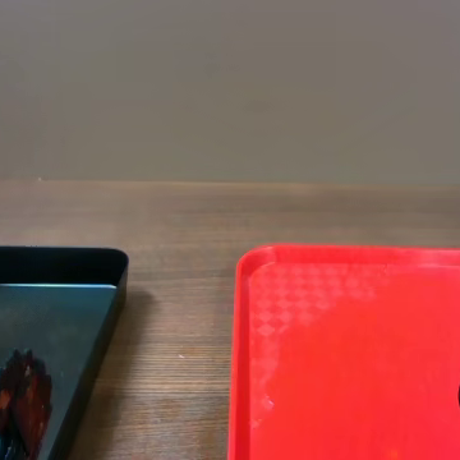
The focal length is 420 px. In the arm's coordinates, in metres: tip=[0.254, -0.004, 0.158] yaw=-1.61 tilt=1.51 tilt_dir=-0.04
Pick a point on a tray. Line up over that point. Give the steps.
Tray: pixel (363, 320)
Spot straight below the gripper: below the image
Error right in the image ≈ 0.102 m
Error up in the image ≈ 0.214 m
Image right, in the arm's axes = (cos(yaw), sin(yaw)) = (cos(-1.61), sin(-1.61)) = (-0.039, -0.999)
Image up, in the arm's axes = (-sin(yaw), cos(yaw)) = (0.999, -0.039)
Move = error right × image right + error up × image up = 0.102 × (-0.039, -0.999) + 0.214 × (0.999, -0.039) = (0.210, -0.110) m
Target = tip + move = (0.254, -0.004) + (0.210, -0.110) = (0.464, -0.114) m
Distance to move = √(0.210² + (-0.110)²) = 0.237 m
Lined up before the move (within 0.02 m)? 0.237 ≥ 0.02, so no
